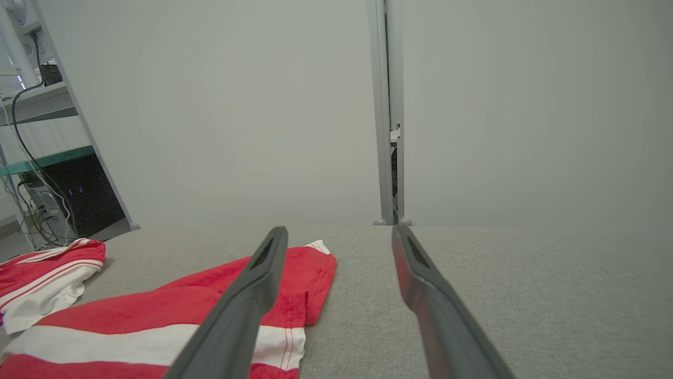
Please report the distance between the lens and the surface at (445, 161).
Answer:
0.651 m
Is the surface at (475, 115) nearer to the camera than the surface at (319, 232), or the other way round?
Answer:
the surface at (319, 232)
I'd like the distance from the camera to the surface at (363, 253).
Answer:
0.368 m
So how far away from us is the surface at (262, 344) in this picture?
Answer:
0.214 m
which of the surface at (560, 103) and the surface at (547, 256) does the camera see from farther away
Answer:
the surface at (560, 103)
I need the actual distance from the surface at (319, 232) to the surface at (475, 115), not the on-screen one.
Answer:
0.456 m
